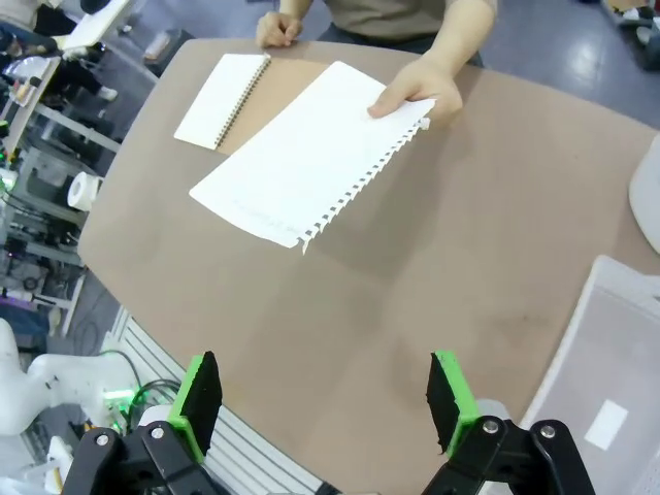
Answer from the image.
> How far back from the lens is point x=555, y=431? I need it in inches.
Estimated at 3.2in.
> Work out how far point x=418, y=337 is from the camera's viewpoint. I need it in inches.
Close to 16.5in.
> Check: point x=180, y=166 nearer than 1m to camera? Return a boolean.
True
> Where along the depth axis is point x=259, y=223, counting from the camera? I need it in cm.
Its depth is about 29.3cm.
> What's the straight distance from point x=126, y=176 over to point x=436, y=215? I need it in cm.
Estimated: 67.1cm.
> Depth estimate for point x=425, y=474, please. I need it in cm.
37.6cm or so.
